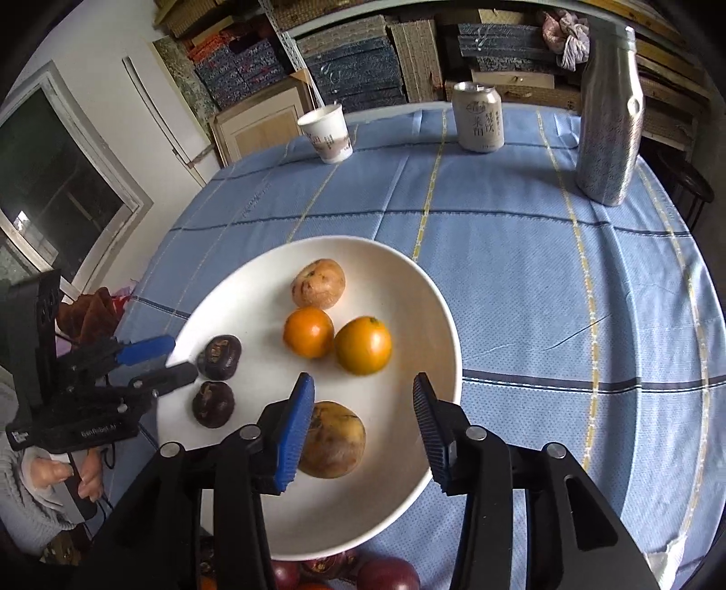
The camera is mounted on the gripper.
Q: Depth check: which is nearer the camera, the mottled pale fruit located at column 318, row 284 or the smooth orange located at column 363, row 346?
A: smooth orange
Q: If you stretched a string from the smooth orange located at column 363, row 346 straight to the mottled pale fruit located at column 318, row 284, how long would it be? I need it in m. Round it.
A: 0.07
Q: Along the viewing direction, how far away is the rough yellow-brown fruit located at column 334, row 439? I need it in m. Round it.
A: 0.13
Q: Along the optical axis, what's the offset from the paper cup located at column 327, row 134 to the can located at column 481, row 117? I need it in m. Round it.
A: -0.09
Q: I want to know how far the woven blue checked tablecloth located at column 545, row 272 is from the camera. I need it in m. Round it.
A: 0.20
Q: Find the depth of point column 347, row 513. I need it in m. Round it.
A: 0.13
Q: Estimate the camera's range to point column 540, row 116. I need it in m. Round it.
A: 0.29
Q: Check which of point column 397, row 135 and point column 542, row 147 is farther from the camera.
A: point column 397, row 135
